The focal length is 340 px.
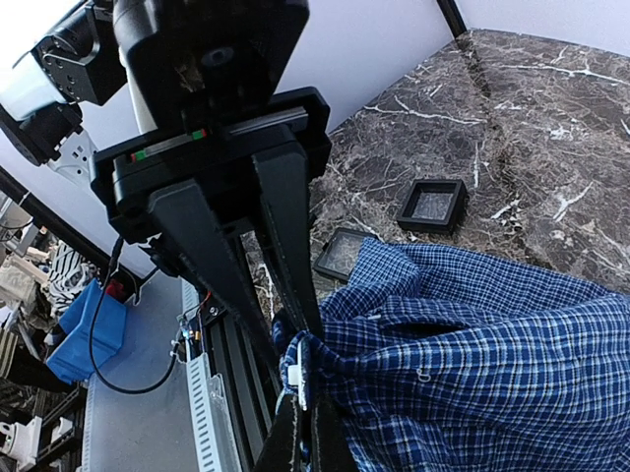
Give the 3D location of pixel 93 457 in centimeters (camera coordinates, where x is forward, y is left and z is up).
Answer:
(46.2, 41.2, -42.8)

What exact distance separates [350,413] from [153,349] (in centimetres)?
56.2

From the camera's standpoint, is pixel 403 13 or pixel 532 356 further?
pixel 403 13

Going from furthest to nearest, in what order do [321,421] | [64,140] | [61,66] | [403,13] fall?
[403,13] > [64,140] > [61,66] > [321,421]

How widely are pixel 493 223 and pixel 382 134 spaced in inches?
11.39

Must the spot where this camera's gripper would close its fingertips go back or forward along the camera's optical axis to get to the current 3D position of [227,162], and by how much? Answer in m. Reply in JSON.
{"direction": "forward", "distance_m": 0.022}

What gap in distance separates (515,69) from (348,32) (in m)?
0.346

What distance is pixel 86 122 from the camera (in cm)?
54.7

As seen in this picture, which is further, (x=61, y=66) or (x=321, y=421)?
(x=61, y=66)

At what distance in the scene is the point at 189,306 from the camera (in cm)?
56.6

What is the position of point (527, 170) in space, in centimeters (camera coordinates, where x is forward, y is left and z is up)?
(33.6, -26.2, 7.8)

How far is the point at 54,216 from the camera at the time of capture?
602 millimetres

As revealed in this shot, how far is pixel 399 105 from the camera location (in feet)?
1.910

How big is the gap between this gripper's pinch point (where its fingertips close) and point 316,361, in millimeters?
19

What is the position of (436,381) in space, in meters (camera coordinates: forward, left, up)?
(0.101, -0.044, -0.049)

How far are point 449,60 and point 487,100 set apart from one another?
20.3 centimetres

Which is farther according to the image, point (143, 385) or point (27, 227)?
point (27, 227)

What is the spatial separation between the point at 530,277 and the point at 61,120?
0.561 m

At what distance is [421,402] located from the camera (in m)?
0.104

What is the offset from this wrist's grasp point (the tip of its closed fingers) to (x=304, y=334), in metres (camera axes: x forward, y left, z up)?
(0.020, 0.001, 0.018)

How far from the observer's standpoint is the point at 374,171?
0.506 meters

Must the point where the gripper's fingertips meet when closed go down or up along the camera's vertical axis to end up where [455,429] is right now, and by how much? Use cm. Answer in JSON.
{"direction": "down", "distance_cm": 2.2}

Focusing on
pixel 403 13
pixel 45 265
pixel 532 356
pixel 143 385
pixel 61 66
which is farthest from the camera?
pixel 45 265

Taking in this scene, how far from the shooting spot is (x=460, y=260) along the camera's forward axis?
12.50 inches

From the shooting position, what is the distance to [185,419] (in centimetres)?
40.6

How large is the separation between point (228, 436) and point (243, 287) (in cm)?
33.2

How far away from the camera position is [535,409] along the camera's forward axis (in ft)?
0.320
